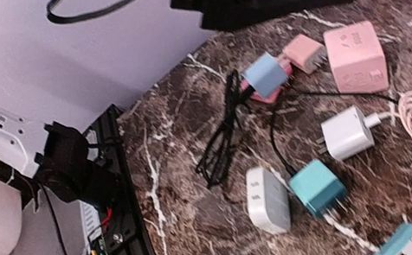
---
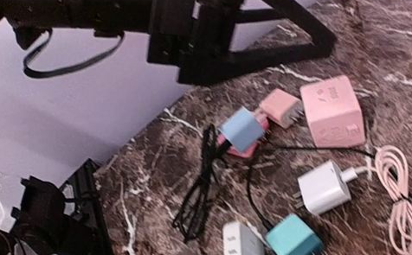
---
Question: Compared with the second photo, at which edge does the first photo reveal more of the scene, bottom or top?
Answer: Bottom.

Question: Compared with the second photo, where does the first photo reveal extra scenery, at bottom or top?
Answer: Bottom.

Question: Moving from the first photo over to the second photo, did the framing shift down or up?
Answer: Up.

